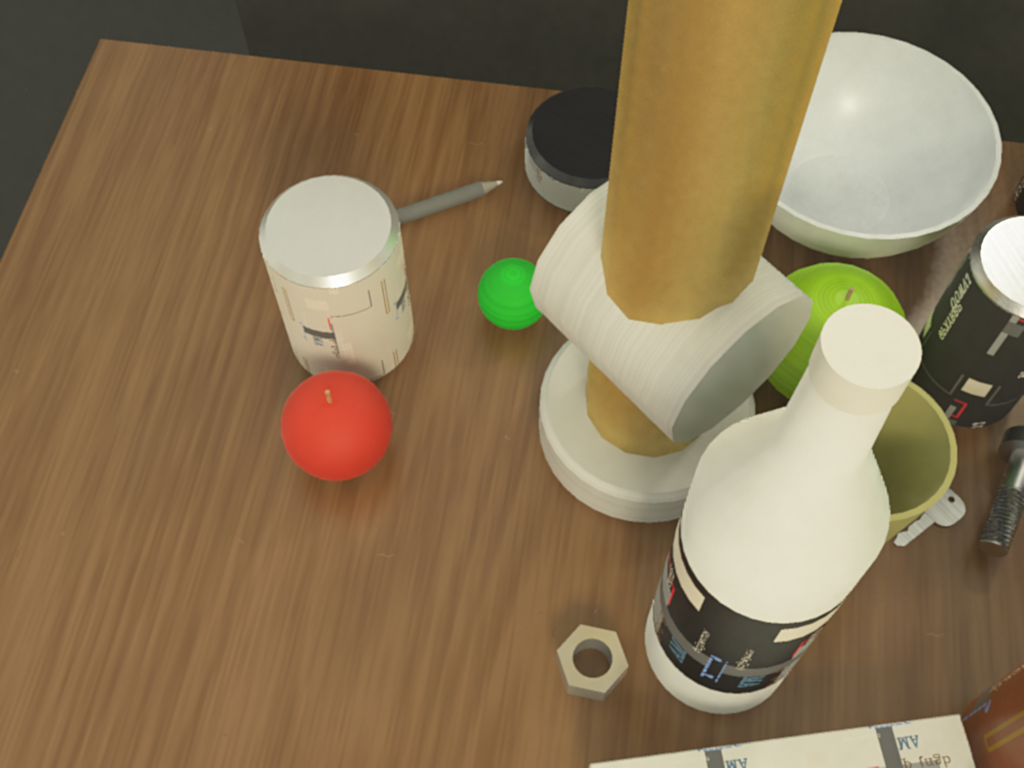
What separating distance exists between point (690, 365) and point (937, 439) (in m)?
0.143

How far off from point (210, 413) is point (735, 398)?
1.009 ft

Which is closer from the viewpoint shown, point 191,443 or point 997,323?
point 997,323

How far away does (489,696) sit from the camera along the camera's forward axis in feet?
1.959

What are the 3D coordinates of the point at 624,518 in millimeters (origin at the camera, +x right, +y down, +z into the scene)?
(62, 74, 640)

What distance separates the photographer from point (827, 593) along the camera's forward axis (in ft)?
1.430

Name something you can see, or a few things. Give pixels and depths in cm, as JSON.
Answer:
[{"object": "bowl", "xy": [886, 151], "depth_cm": 76.4}, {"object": "bottle", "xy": [781, 521], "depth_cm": 41.2}]

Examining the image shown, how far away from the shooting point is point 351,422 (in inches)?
24.23

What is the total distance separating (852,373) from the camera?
0.344 metres

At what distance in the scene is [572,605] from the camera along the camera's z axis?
621mm

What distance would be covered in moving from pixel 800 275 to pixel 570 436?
157 millimetres

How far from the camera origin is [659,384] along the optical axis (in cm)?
51.7

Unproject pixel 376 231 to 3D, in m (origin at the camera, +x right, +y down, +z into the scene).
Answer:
(-0.071, -0.080, 0.607)

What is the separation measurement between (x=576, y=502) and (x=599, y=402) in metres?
0.072

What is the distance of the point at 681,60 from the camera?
0.379m

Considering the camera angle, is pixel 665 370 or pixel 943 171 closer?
pixel 665 370

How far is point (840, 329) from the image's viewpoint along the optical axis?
1.154 ft

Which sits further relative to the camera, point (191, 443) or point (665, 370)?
point (191, 443)
